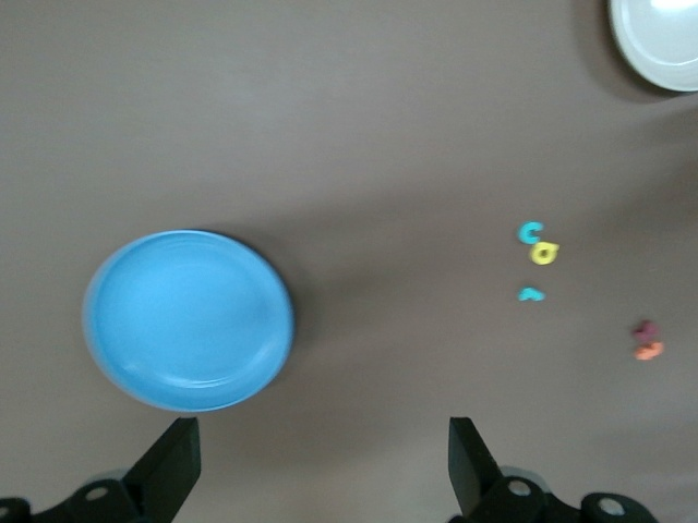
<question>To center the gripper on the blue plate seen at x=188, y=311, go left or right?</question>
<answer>left</answer>
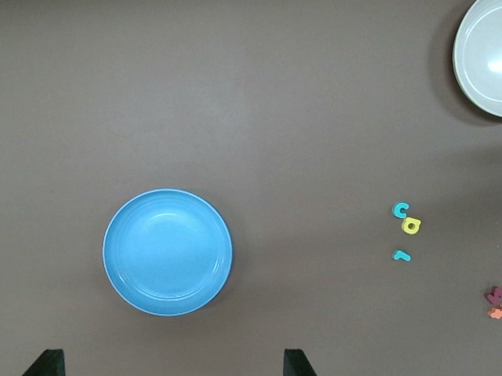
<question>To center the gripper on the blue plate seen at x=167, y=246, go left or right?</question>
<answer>left</answer>
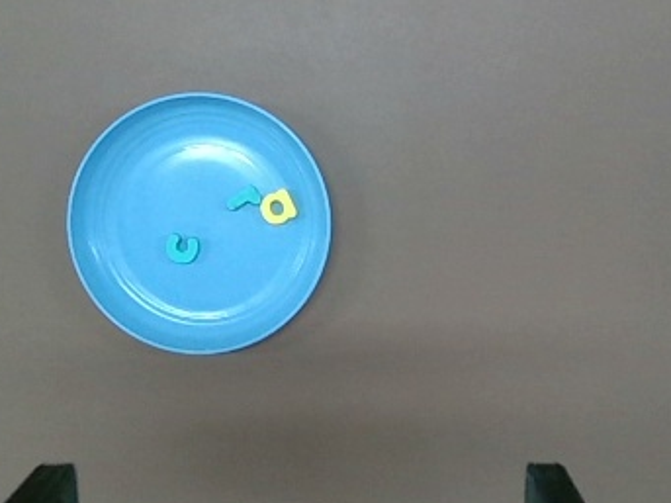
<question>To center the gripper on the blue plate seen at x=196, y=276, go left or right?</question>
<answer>left</answer>
